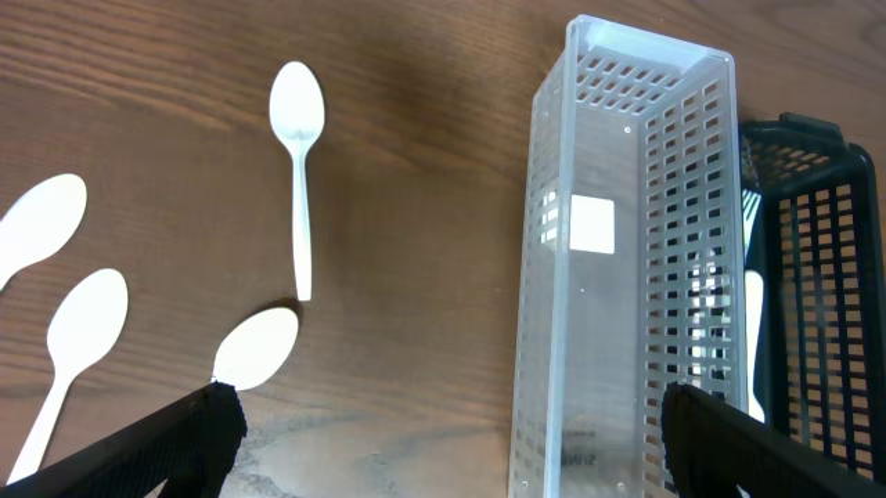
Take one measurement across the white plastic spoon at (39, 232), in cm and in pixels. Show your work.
True size ~ 3.9 cm
Edges: (17, 202), (54, 252)
Size in the image = sqrt((54 - 17)**2 + (252 - 202)**2) = 62 px
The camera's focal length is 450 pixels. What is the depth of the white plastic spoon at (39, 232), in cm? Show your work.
Distance from the camera = focal length * true size / size in the image = 450 * 3.9 / 62 = 28.3 cm
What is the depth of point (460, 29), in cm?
37.3
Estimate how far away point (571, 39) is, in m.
0.290
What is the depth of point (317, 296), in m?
0.312
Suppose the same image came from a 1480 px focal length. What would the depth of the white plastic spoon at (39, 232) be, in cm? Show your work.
Distance from the camera = focal length * true size / size in the image = 1480 * 3.9 / 62 = 93.1 cm
